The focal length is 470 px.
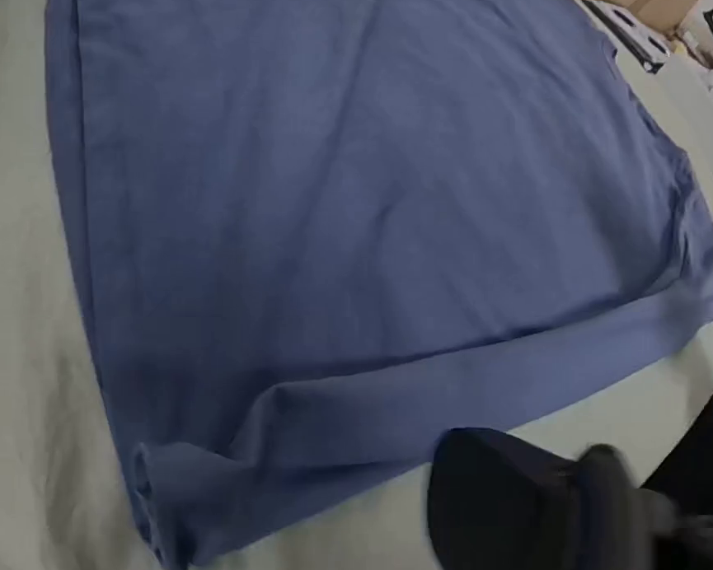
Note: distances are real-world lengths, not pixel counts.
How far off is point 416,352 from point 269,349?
71 mm

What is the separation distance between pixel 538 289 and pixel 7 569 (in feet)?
0.96

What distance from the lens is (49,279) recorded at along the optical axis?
15.5cm

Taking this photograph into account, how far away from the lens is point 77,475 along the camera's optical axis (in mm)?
137

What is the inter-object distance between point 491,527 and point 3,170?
21.6cm

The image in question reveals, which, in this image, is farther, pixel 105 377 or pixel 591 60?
pixel 591 60

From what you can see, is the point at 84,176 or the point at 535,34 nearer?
the point at 84,176

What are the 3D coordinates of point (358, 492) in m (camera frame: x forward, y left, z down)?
(0.183, -0.005, 0.084)

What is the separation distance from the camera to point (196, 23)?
238 millimetres

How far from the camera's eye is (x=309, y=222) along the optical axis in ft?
0.71

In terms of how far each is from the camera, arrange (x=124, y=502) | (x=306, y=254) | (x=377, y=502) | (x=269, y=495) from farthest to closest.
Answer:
(x=306, y=254), (x=377, y=502), (x=269, y=495), (x=124, y=502)

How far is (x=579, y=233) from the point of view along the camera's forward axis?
32.5cm

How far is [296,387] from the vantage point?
0.18 m

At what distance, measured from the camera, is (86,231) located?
167mm

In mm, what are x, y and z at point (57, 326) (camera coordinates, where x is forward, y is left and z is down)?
(151, 110, 19)

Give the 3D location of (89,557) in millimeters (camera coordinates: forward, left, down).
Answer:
(129, 83, 101)

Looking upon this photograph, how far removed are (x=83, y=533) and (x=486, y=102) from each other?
357 mm

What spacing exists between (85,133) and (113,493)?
15.8 cm

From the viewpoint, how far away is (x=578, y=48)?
50.2 cm

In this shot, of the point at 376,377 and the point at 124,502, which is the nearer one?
the point at 124,502

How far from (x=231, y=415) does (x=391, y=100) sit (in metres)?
0.21

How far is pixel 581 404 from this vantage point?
267 mm

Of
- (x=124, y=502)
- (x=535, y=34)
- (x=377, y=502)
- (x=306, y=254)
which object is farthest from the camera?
(x=535, y=34)
